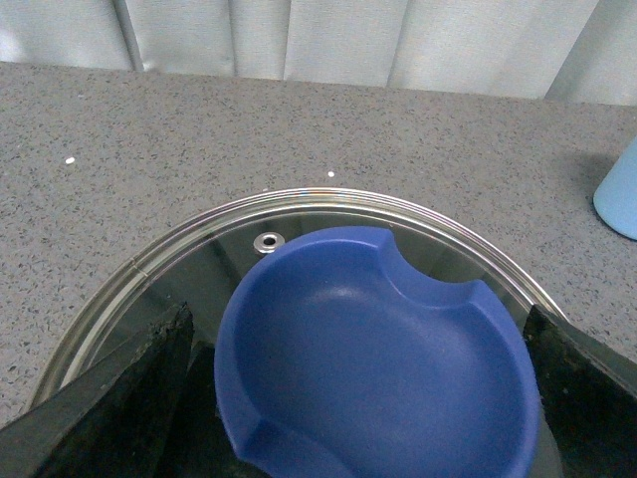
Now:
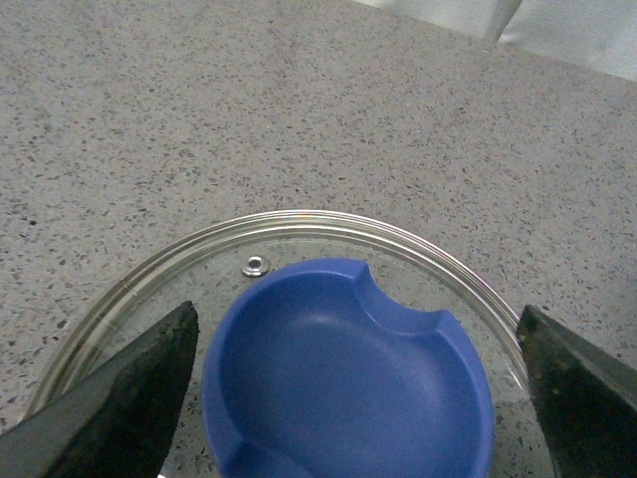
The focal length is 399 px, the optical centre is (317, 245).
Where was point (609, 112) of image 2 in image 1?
[226, 122]
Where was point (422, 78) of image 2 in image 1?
[31, 137]
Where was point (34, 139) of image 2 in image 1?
out of view
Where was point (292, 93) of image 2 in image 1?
out of view
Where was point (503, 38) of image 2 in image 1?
[142, 66]
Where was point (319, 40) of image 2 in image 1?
out of view
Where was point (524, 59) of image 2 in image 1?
[160, 84]
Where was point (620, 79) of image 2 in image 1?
[254, 81]
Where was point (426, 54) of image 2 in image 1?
[48, 106]
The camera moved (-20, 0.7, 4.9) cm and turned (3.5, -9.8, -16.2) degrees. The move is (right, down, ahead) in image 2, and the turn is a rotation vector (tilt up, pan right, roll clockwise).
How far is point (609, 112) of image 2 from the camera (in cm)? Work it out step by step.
In image 1: (226, 122)
Lens distortion: small
Without the rotation = (226, 122) rotated by (-3.5, 9.8, 16.2) degrees = (329, 139)
Shift in x = 329 - 609 = -280 px
Pixels from centre = 329 - 317 = 12 px
Depth = (focal length * move right - pixels from centre * move ahead) / shift = (399 * (-20) - 12 * 4.9) / (-280) = (-7980 - 58.8) / (-280) = -8038.8 / (-280) = 28.7 cm
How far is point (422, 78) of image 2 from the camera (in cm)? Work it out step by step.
In image 1: (31, 137)
Lens distortion: small
Without the rotation = (31, 137) rotated by (-3.5, 9.8, 16.2) degrees = (159, 113)
Shift in x = 159 - 422 = -263 px
Pixels from centre = 159 - 317 = -158 px
Depth = (focal length * move right - pixels from centre * move ahead) / shift = (399 * (-20) - (-158) * 4.9) / (-263) = (-7980 - (-774.2)) / (-263) = -7205.8 / (-263) = 27.4 cm
